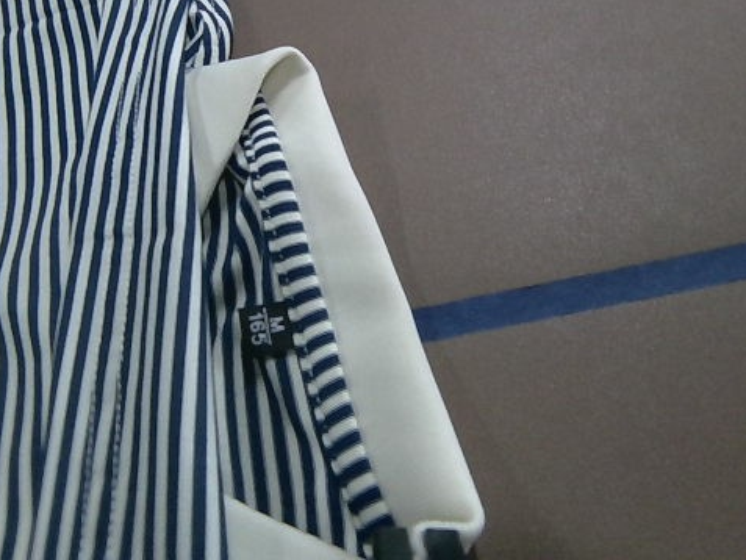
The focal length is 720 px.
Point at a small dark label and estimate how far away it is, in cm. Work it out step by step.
Pixel: (268, 337)
Endpoints: (262, 307), (270, 356)
Size in pixels = sqrt((270 - 262)^2 + (356 - 307)^2) = 50 px
Actual size: about 1.3 cm
Depth = focal length * actual size / size in pixels = 720 * 1.3 / 50 = 18.7 cm
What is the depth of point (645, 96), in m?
0.219
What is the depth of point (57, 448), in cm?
18.2
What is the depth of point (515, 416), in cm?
17.6
